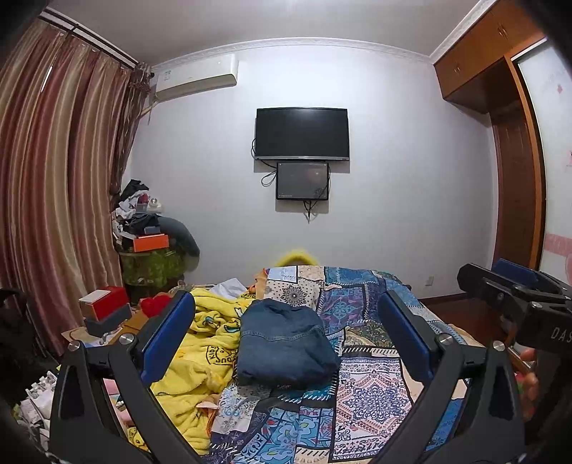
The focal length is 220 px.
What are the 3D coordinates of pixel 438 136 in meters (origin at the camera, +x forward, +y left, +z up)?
(1.537, -1.392, 0.858)

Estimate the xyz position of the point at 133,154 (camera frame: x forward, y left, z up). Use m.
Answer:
(1.763, 1.585, 0.777)

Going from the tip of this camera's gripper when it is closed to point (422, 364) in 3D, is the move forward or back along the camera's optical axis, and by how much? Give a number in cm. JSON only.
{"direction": "back", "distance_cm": 6.3}

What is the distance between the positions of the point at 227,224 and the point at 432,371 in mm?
1804

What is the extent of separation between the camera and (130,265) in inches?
54.02

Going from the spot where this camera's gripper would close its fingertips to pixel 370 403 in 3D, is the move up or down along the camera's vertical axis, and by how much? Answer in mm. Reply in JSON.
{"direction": "down", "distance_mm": 324}

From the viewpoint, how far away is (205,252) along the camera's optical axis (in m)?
1.818

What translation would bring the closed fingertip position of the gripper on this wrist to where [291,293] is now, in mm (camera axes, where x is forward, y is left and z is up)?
(714, -20, -215)

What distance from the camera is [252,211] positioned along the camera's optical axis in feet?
5.742

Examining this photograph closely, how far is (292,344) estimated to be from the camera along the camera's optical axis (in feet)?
1.597

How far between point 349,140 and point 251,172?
0.838 metres

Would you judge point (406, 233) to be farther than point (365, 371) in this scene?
Yes

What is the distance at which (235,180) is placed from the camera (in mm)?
1726

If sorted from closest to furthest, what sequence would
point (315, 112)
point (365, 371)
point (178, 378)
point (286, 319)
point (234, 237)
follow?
1. point (178, 378)
2. point (365, 371)
3. point (286, 319)
4. point (315, 112)
5. point (234, 237)

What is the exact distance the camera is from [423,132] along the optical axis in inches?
60.89

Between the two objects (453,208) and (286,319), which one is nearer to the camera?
(286,319)

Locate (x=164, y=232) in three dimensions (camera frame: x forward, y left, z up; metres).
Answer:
(1.468, 0.913, -0.019)

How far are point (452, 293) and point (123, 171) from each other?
3503mm

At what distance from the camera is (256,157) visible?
163.5 cm

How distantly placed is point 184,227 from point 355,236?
4.550 feet

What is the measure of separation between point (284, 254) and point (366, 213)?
741 millimetres

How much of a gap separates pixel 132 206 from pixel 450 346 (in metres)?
2.061

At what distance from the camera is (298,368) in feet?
1.359

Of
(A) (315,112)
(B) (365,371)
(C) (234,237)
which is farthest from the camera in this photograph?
(C) (234,237)

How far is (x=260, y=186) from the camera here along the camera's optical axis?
5.644ft

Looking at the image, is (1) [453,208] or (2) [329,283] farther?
(1) [453,208]

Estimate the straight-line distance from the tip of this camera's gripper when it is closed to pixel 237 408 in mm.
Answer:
444
